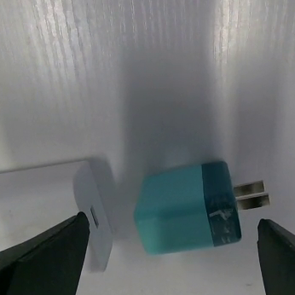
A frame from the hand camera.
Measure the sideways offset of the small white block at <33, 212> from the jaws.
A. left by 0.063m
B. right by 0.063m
A
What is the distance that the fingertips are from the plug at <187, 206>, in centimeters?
1.3cm
